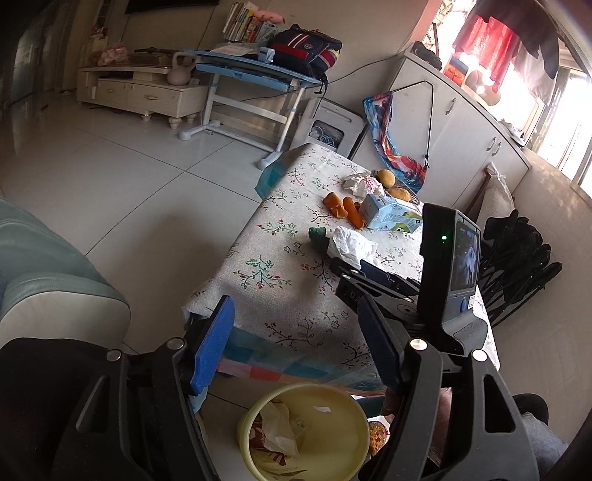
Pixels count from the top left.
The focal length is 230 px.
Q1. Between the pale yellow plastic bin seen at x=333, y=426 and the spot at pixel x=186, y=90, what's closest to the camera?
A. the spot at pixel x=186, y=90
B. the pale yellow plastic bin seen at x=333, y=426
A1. B

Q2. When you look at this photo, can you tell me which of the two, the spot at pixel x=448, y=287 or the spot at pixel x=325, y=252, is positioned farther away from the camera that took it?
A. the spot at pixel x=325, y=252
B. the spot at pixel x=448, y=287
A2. A

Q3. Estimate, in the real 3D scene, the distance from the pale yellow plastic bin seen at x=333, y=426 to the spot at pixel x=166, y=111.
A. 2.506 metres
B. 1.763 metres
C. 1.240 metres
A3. B

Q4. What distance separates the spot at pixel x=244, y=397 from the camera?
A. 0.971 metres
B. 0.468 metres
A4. B

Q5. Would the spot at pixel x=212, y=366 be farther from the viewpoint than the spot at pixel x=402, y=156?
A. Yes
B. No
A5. B

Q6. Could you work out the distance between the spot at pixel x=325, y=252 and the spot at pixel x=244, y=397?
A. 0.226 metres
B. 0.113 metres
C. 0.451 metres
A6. C

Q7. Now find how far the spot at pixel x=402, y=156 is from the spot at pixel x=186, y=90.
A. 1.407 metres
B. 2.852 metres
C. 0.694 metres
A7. A

